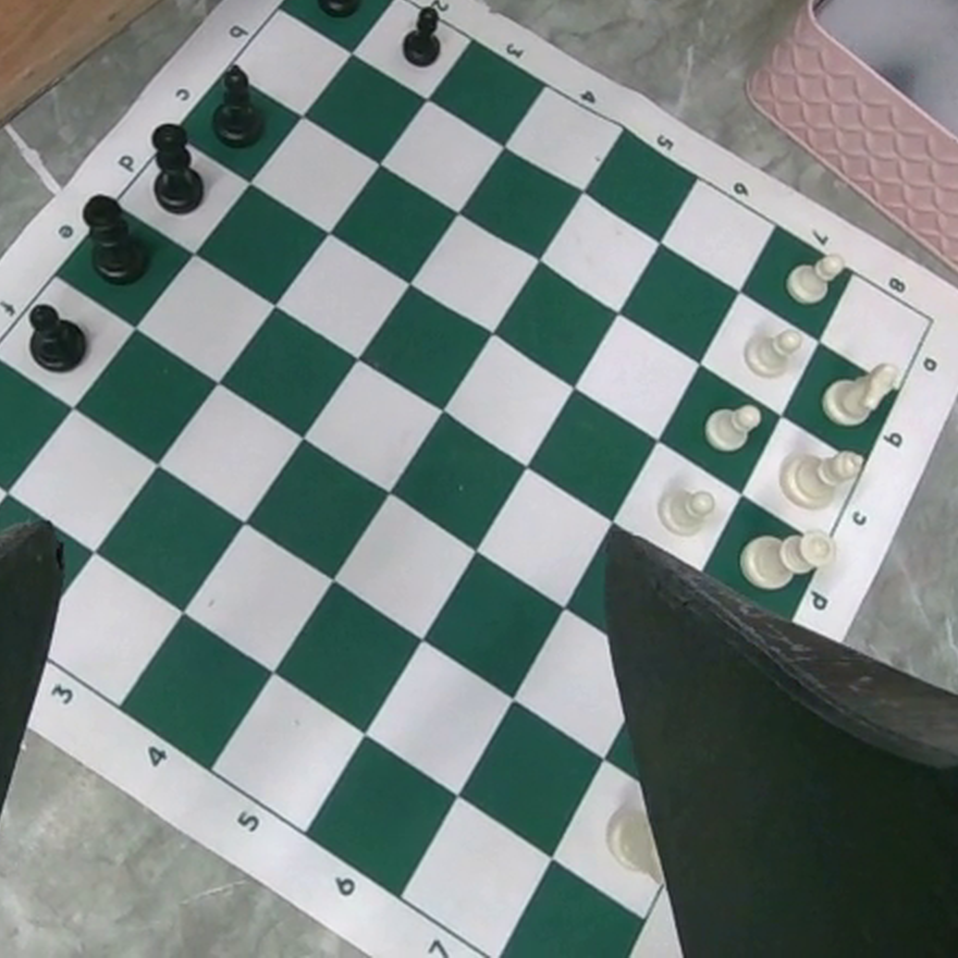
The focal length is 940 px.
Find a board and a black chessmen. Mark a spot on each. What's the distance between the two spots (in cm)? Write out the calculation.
Board: at (406, 375), depth ≈ 35.0 cm
Black chessmen: at (123, 260), depth ≈ 34.2 cm
Difference in the image plane ≈ 11.1 cm
Depth difference = 35.0 − 34.2 = 0.8 cm
Total distance = √(difference in the image plane² + depth difference²) = √(11.1² + 0.8²) = 11.1 cm
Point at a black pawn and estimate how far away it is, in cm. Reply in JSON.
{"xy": [181, 183], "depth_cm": 35.2}
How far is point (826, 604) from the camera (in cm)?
34.3
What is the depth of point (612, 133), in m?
0.386
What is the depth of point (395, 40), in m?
0.390
